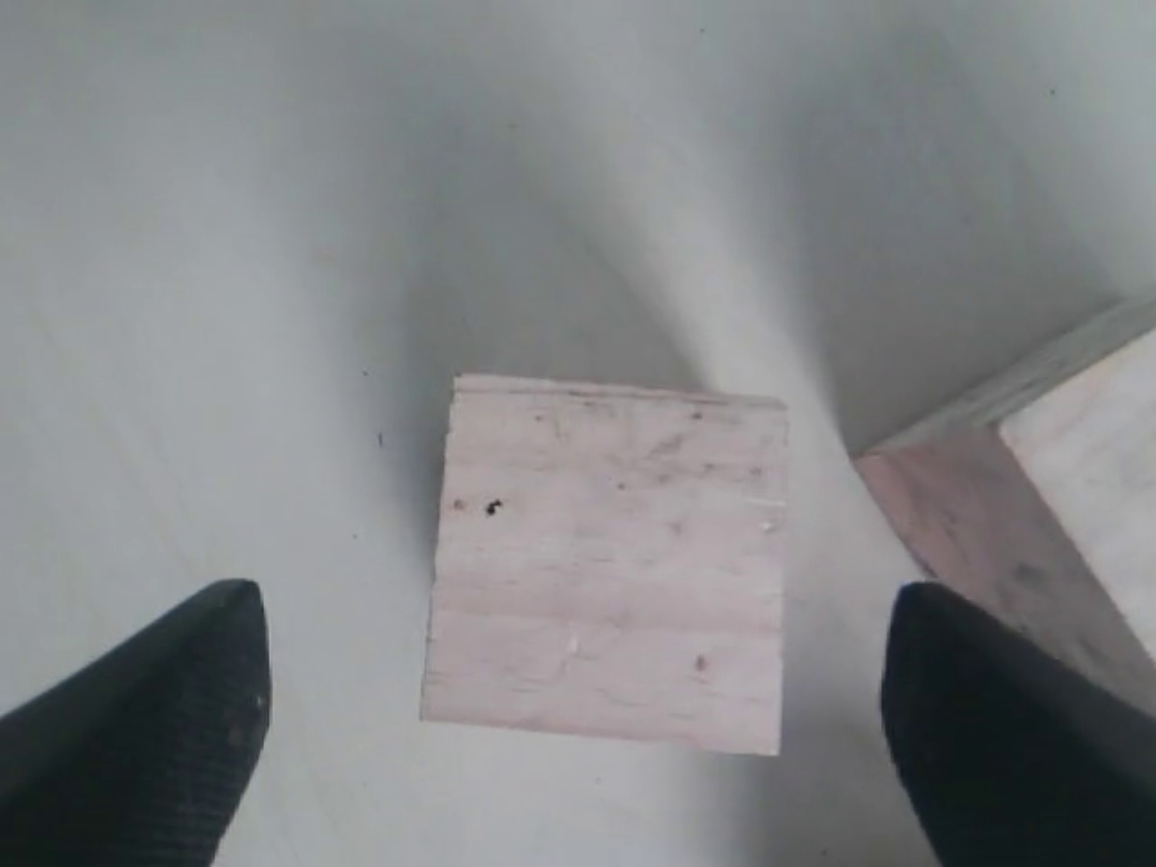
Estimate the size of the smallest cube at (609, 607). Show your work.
True size ≈ 5.9 cm
Opposite edges: (599, 736), (627, 386)
Apparent size = √((627 - 599)² + (736 - 386)²) = 351 px
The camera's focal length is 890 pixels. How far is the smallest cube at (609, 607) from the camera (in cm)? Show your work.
Depth = focal length · true size / apparent size = 890 · 5.9 / 351 = 15.0 cm
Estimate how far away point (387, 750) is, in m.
0.208
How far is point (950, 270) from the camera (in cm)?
22.2
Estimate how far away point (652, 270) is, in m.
0.224
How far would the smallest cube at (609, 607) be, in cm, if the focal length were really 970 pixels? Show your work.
Depth = focal length · true size / apparent size = 970 · 5.9 / 351 = 16.3 cm
